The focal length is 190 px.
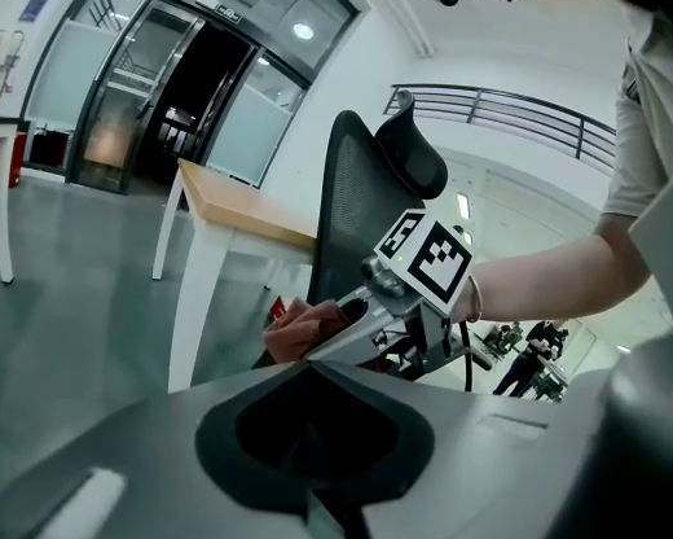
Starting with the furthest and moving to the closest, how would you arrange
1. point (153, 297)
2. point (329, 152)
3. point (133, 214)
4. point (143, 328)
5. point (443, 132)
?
1. point (443, 132)
2. point (133, 214)
3. point (153, 297)
4. point (143, 328)
5. point (329, 152)

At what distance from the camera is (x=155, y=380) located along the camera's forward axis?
49.2cm

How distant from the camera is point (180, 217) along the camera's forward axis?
1852 millimetres

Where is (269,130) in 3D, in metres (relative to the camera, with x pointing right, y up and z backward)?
(-0.903, 2.003, -2.339)

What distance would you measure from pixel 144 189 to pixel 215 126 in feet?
4.500

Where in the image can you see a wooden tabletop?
(245, 205)

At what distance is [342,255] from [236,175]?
2.759m

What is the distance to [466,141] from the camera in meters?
2.066

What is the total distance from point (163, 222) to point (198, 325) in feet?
2.889

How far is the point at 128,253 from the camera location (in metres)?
0.892

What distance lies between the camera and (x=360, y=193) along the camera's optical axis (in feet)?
1.208

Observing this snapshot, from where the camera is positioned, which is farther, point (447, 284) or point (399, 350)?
point (399, 350)

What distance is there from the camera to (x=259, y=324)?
3.752ft

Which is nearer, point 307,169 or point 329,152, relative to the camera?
point 329,152

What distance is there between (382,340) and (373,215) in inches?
12.24

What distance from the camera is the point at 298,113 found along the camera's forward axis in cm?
232.7

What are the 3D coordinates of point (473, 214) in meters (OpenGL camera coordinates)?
(3.167, 1.242, -4.052)

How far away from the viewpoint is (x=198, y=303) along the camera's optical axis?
0.299 meters
